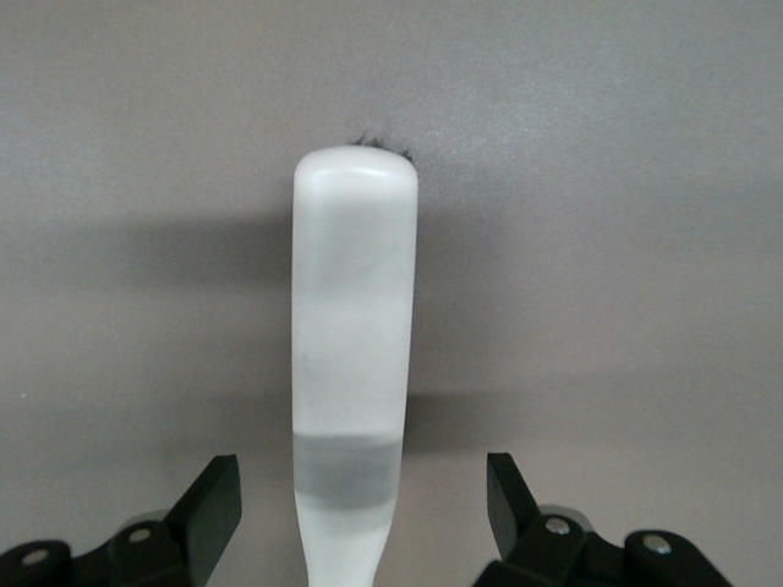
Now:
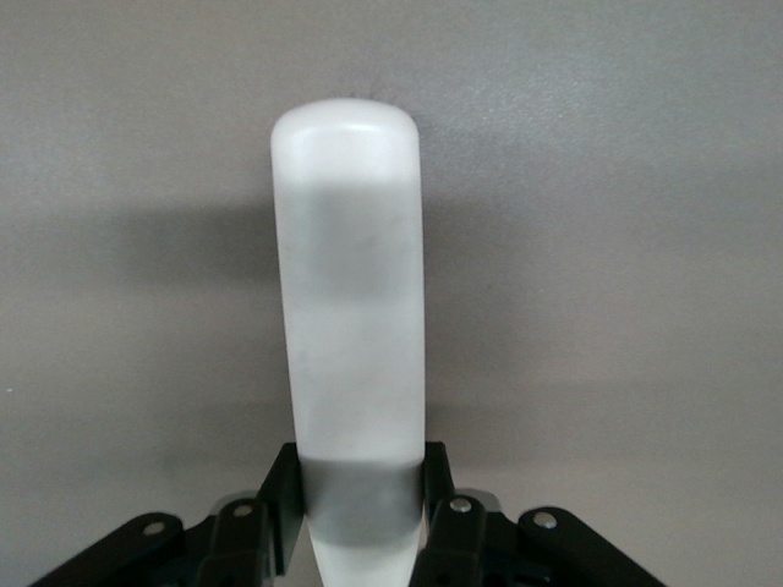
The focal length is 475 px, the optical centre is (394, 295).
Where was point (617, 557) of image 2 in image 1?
on the gripper
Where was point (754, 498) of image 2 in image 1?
[691, 493]
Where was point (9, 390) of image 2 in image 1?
[23, 396]
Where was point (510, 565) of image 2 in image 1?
on the gripper
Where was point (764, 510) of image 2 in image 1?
[699, 504]
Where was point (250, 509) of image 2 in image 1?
on the gripper
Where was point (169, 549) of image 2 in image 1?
on the gripper
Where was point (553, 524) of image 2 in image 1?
on the gripper
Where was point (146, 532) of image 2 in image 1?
on the gripper
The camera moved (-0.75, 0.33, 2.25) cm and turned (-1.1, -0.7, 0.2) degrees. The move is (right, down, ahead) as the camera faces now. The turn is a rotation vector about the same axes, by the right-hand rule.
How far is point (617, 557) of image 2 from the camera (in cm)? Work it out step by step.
Same point in image 1: it moves with the camera, so can't triangulate
Depth ≈ 9.5 cm
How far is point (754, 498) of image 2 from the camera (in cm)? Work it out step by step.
Same point in image 1: (691, 493)
Lens distortion: small
Without the rotation = (691, 493) rotated by (1.1, 0.7, -0.2) degrees = (697, 483)
Parallax in x = 697 − 754 = -57 px
Pixels from centre = 697 − 394 = 303 px
Depth = (focal length × move right − pixels from centre × move ahead) / parallax = (475 × (-0.75) − 303 × 2.25) / (-57) = (-356.25 − 681.75) / (-57) = -1038 / (-57) = 18.2 cm
